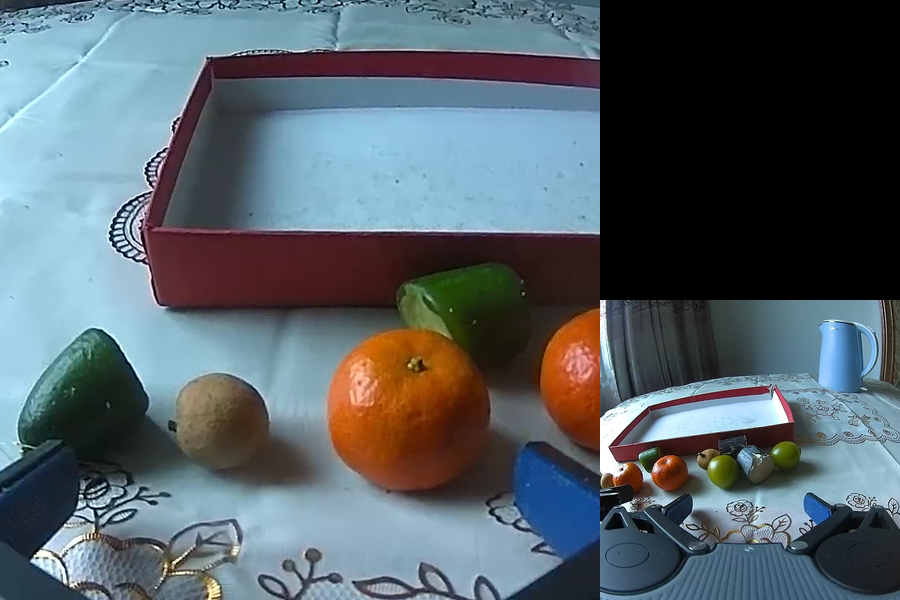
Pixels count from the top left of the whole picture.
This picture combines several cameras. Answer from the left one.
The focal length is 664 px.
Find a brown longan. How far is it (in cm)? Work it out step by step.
Location: (222, 421)
Edges: (206, 374), (234, 468)
Span in the image = √((234 - 206)² + (468 - 374)²) = 98 px
True span ≈ 2.6 cm
Distance from the camera = focal length · true span / span in the image = 664 · 2.6 / 98 = 17.6 cm
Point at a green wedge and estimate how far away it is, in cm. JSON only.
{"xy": [84, 389], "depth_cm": 17.2}
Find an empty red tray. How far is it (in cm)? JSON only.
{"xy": [494, 179], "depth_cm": 30.4}
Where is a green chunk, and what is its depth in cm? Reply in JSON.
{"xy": [466, 309], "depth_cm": 19.1}
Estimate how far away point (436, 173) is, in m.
0.308
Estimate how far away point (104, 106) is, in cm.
39.4
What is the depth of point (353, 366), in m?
0.167
